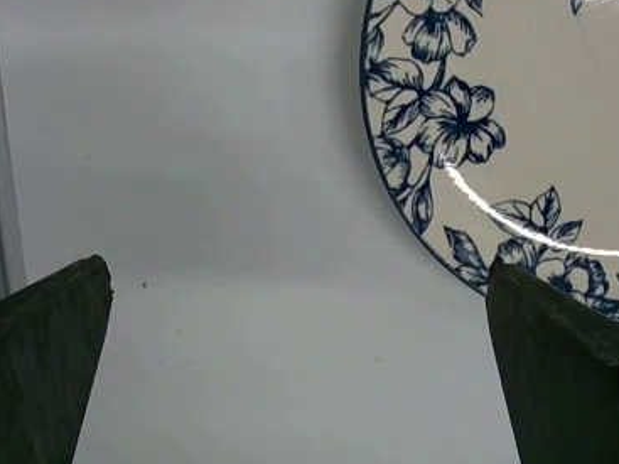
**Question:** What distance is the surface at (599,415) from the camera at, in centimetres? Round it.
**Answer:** 9 centimetres

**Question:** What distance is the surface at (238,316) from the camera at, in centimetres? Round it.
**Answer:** 31 centimetres

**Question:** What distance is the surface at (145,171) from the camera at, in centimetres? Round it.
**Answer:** 29 centimetres

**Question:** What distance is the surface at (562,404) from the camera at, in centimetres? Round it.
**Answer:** 10 centimetres

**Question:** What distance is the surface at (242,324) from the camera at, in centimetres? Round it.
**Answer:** 31 centimetres

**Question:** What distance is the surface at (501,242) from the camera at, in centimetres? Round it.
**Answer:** 28 centimetres

